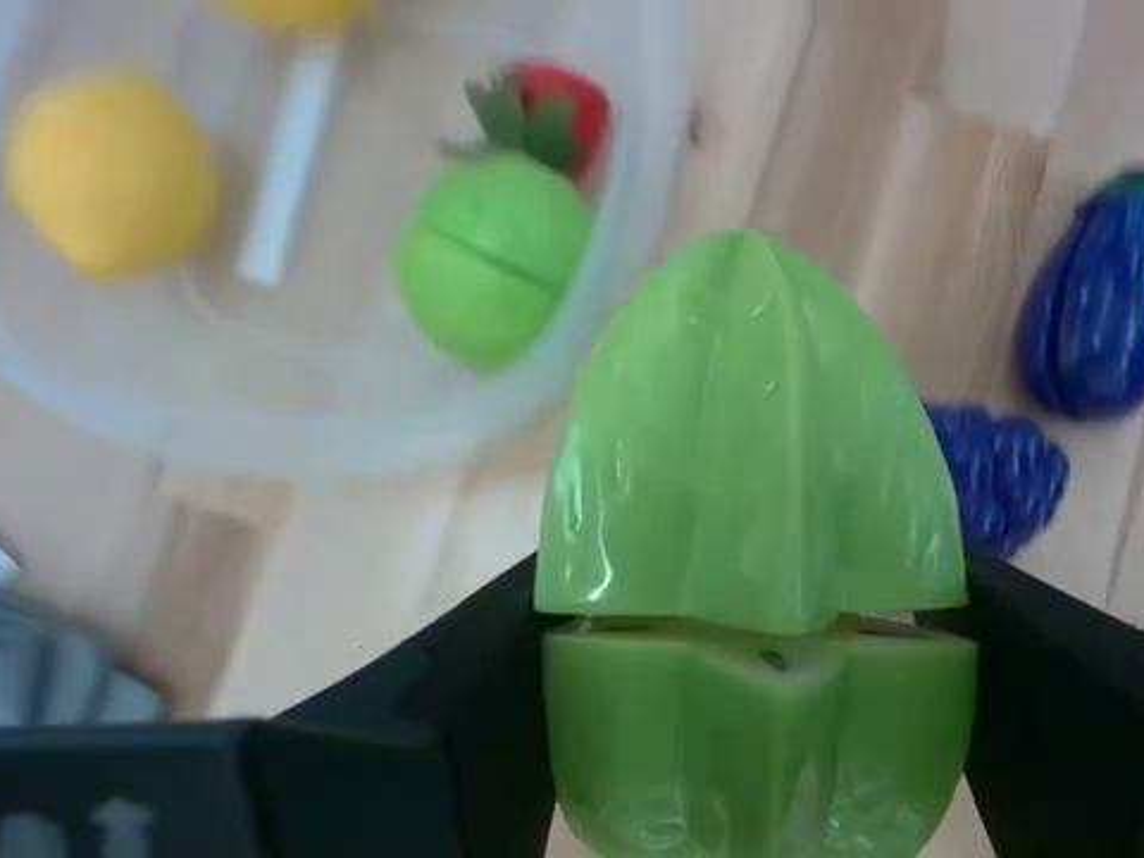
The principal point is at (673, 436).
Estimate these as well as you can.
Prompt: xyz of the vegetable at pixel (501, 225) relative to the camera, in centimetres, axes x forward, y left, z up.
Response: 17.5, 3.9, 4.8

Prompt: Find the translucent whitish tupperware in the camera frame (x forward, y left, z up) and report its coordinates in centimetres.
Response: 21.6, 11.1, 1.6

